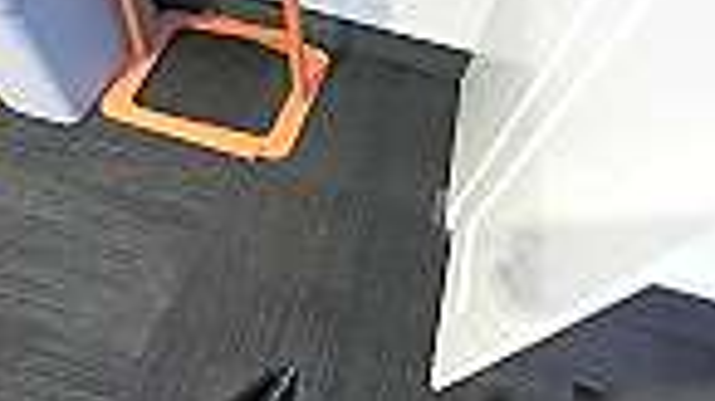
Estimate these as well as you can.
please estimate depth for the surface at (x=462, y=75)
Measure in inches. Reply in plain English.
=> The distance from the camera to the surface at (x=462, y=75) is 51.5 inches.
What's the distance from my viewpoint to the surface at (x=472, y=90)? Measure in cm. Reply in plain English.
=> The distance between the lens and the surface at (x=472, y=90) is 115.5 centimeters.
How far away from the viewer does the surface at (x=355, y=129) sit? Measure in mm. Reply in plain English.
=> The depth of the surface at (x=355, y=129) is 1150 millimeters.
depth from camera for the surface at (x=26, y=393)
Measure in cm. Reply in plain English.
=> Seen from the camera, the surface at (x=26, y=393) lies at a depth of 74.1 centimeters.
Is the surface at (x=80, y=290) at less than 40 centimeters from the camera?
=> Nope.
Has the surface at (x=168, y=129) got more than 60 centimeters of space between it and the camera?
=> Yep.
